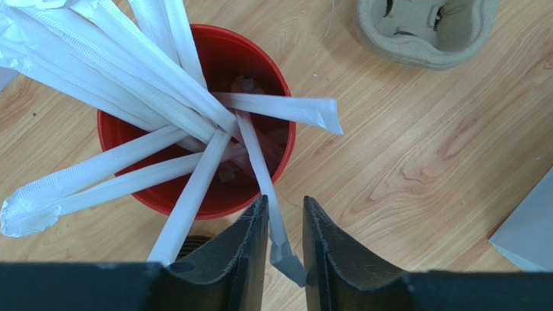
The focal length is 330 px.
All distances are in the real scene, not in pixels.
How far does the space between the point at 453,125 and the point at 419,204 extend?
3.27 inches

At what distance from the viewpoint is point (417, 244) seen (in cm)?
31.9

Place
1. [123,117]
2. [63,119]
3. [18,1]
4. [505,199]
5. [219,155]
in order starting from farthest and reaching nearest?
[63,119]
[505,199]
[219,155]
[123,117]
[18,1]

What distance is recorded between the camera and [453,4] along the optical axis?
275 millimetres

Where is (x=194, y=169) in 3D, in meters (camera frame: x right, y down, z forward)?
(-0.052, 0.009, 0.210)

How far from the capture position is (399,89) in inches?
12.46

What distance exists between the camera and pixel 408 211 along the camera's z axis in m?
0.319

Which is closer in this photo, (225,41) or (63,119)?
(225,41)

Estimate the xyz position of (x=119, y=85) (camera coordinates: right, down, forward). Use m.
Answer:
(-0.079, -0.035, 0.169)

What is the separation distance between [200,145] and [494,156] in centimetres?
27.6

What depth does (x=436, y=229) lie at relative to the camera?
12.51 inches

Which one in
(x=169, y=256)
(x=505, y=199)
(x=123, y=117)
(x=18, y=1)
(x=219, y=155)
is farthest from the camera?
(x=505, y=199)

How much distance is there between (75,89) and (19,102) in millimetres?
252

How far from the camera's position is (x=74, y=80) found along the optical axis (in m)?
0.151

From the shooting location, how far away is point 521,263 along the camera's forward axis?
0.275 m

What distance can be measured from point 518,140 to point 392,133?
123 mm

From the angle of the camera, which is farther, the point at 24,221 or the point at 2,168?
the point at 2,168

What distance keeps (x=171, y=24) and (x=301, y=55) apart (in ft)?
0.602

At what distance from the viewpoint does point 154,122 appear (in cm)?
20.2

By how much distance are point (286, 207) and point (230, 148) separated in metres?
0.109

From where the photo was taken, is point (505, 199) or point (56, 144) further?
point (56, 144)

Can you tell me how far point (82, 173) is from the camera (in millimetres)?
153

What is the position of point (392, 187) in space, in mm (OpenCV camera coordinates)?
(114, 31, 319)
